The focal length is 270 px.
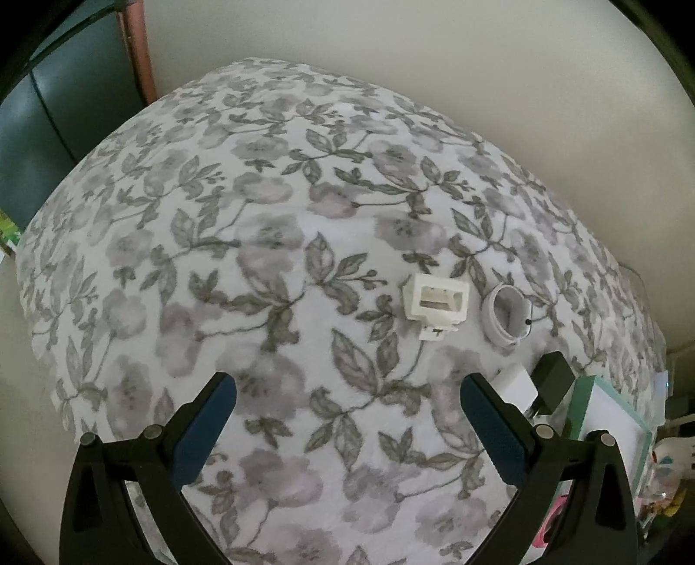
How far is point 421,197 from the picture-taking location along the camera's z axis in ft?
0.91

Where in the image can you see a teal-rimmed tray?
(580, 413)

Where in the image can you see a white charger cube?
(517, 385)

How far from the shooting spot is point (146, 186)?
0.812ft

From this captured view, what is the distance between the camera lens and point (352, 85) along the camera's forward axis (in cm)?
37.4

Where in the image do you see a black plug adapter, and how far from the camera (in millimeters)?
(553,383), 187 millimeters

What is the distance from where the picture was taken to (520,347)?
225mm

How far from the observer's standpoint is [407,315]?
0.21 metres

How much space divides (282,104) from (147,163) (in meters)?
0.22

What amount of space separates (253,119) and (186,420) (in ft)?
1.29

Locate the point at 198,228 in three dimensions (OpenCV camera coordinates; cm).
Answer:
(-14.8, -7.0, 23.1)

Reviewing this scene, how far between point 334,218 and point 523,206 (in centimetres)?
27.3

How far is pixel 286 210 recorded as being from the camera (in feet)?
0.82

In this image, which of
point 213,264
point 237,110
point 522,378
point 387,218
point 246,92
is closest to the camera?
point 522,378

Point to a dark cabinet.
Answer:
(52, 131)

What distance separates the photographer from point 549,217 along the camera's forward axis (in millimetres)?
305

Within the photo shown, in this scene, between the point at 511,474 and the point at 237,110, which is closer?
the point at 511,474

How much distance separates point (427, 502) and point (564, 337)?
0.771ft

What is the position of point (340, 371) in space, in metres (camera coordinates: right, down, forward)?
(-0.004, 0.056, 0.200)

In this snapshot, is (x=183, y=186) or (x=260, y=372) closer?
(x=260, y=372)

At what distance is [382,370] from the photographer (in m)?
0.20

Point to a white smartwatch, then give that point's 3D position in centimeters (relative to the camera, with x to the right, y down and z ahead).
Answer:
(507,314), at (16.4, 1.6, 23.6)
